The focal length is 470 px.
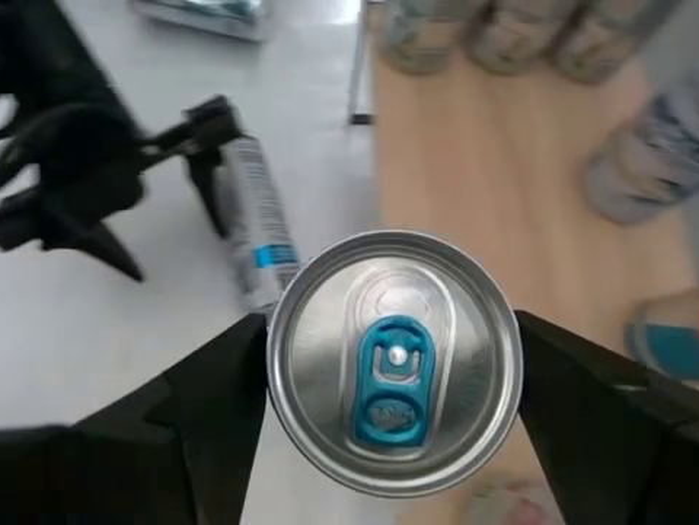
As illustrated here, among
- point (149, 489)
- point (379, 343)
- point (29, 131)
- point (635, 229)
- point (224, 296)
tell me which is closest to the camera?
point (149, 489)

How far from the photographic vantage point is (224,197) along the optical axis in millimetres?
379

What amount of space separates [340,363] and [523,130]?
281mm

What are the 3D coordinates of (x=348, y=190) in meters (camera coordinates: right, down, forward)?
(-0.001, -0.070, 0.460)

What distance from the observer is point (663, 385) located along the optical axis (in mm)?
70

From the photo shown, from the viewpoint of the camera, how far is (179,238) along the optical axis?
433mm

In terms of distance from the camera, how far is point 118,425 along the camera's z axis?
0.057 m

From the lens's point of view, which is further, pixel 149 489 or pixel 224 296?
pixel 224 296

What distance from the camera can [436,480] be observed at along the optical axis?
3.59 inches

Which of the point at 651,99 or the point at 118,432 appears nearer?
the point at 118,432

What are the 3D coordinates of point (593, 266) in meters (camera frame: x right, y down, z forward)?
(0.154, 0.002, 0.300)

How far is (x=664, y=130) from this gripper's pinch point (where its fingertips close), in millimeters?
206

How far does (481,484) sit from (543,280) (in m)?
0.126

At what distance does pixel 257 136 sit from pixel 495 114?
241 mm

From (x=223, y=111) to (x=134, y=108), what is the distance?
19.2 centimetres

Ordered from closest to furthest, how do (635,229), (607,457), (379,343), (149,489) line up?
(149,489), (607,457), (379,343), (635,229)

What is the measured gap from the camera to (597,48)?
30.2cm

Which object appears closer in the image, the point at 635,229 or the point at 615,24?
the point at 615,24

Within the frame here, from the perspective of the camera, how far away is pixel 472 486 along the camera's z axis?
0.255 meters

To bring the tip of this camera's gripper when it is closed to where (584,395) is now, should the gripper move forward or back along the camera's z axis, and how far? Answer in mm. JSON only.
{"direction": "back", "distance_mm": 32}

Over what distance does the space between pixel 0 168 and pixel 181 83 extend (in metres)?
0.270

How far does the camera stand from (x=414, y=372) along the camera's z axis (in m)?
0.097

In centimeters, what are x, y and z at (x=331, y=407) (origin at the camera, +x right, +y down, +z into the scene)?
(-0.4, 3.0, 9.7)

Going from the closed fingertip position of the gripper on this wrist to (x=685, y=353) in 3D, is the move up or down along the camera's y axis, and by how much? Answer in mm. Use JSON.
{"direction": "down", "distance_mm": 26}

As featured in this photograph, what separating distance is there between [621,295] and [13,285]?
481 mm

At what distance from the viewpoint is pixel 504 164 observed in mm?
317

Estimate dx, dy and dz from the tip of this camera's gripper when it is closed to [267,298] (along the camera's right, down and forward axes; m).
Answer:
(-0.072, 0.009, 0.256)
